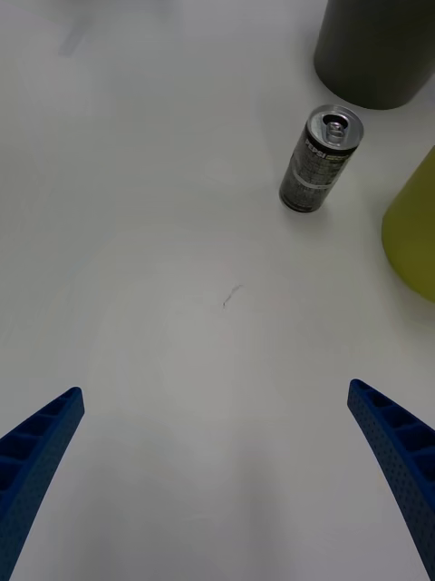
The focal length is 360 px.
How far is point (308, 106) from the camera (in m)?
0.464
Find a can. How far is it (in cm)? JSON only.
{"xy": [325, 143], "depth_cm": 31.0}
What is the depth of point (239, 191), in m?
0.402
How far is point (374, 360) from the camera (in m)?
0.351
